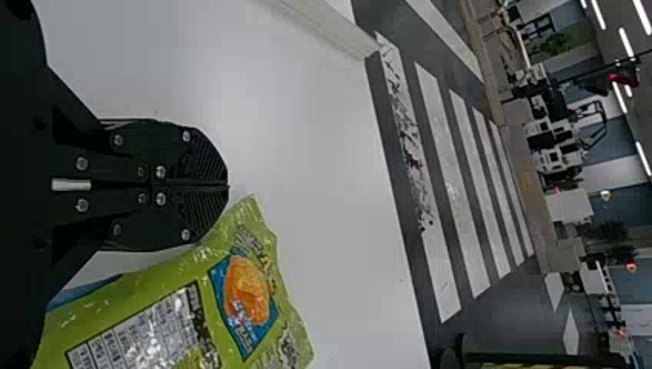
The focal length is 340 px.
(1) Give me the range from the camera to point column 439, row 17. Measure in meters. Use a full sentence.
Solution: Point column 439, row 17 is at a depth of 4.655 m.
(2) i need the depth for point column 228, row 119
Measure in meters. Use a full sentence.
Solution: The estimated depth of point column 228, row 119 from the camera is 0.333 m.
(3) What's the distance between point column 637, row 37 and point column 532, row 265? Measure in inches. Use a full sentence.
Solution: The distance from point column 637, row 37 to point column 532, row 265 is 240.4 in.
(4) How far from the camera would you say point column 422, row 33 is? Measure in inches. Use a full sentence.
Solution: Relative to the camera, point column 422, row 33 sits at a depth of 148.3 in.
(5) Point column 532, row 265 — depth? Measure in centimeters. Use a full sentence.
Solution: Point column 532, row 265 lies at roughly 506.7 cm from the camera.
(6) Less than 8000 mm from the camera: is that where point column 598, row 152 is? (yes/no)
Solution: No
